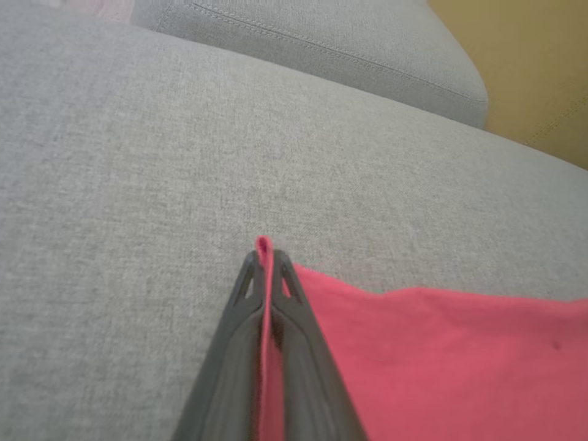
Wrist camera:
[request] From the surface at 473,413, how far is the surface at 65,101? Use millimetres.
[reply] ~213 millimeters
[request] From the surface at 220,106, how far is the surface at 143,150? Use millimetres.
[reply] ~58 millimeters
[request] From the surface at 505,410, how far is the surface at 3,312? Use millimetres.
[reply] ~176 millimeters
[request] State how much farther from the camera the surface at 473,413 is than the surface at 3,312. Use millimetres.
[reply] 34 millimeters.
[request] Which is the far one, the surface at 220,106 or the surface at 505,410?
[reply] The surface at 220,106 is deeper.
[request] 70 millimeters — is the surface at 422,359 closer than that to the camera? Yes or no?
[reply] no
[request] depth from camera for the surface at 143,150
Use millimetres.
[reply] It's about 127 millimeters away.
